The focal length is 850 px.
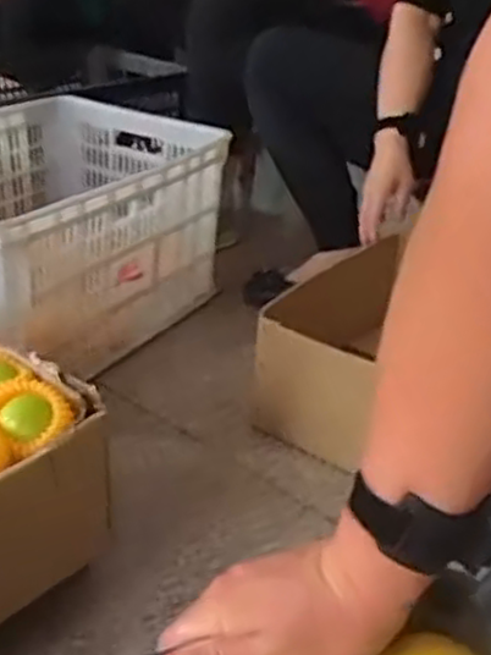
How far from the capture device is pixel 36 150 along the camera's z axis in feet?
4.63

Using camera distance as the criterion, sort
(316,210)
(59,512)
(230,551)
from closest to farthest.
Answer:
(59,512), (230,551), (316,210)

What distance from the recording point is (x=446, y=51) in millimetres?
1310

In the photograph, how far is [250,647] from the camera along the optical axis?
1.334ft

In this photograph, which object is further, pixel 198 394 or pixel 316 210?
pixel 316 210

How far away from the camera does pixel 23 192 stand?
141.8 centimetres

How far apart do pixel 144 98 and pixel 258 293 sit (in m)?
0.48

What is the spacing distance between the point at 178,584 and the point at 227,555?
0.211 feet

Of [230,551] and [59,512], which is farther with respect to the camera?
[230,551]

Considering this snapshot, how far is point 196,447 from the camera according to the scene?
104.1cm

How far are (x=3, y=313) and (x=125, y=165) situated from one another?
1.641 feet

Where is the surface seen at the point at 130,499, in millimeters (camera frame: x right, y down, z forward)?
(-129, 190, 939)

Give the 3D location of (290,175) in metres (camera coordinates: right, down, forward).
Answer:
(0.073, -0.254, 1.439)

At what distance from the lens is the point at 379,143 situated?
48.65 inches

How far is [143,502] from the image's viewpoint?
93.6 centimetres

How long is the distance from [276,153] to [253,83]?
12.0cm

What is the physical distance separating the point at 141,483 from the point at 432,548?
1.755 feet

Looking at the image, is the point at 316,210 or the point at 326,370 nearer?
the point at 326,370

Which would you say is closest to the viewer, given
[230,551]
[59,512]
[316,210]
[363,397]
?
[59,512]

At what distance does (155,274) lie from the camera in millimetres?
1259

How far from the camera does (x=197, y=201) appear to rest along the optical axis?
4.094 feet

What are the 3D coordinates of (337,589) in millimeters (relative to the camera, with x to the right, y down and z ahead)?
(43, 124, 406)

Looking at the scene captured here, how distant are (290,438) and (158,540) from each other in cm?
23.7
